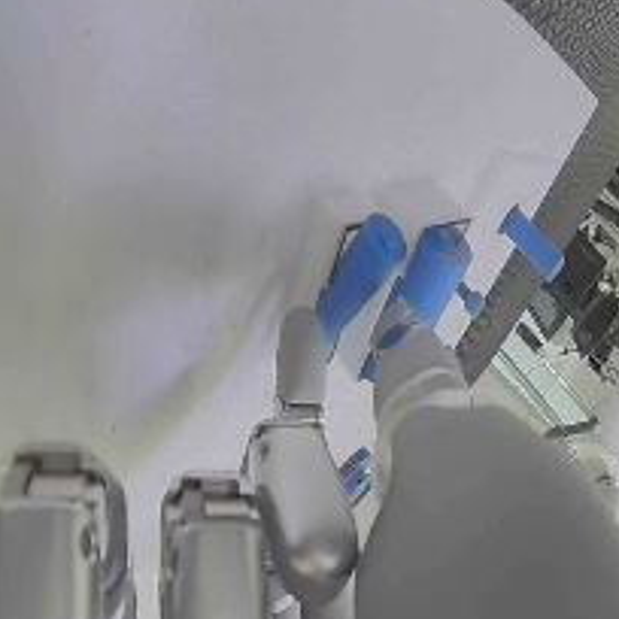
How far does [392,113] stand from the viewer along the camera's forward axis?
12.4cm

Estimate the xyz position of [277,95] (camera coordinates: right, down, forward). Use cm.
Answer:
(-0.8, -4.0, 9.3)

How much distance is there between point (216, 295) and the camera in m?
0.113

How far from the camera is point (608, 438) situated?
1.026ft

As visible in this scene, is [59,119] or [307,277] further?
[307,277]

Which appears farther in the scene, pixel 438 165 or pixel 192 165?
pixel 438 165

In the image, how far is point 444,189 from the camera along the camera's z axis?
17.1 cm

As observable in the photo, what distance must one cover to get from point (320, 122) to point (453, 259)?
0.218 feet

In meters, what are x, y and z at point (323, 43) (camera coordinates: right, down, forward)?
(0.002, -0.051, 0.093)

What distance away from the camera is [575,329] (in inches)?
64.16

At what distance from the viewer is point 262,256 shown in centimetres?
11.9

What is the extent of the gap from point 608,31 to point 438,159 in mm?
179

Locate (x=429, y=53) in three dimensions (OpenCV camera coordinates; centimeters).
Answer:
(3.4, -6.5, 11.8)

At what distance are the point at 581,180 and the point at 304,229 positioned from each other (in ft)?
1.280

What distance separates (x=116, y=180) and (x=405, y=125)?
91 millimetres

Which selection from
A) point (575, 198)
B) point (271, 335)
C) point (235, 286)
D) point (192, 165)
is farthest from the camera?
point (575, 198)

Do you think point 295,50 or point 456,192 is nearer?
point 295,50

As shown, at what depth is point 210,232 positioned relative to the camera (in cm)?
10.1

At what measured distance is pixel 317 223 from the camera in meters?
0.125

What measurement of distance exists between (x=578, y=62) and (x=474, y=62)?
0.127 m

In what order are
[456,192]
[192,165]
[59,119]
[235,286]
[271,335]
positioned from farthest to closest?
1. [456,192]
2. [271,335]
3. [235,286]
4. [192,165]
5. [59,119]

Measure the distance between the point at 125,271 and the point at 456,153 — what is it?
0.133 metres

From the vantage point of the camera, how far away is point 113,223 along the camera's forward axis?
0.265 ft
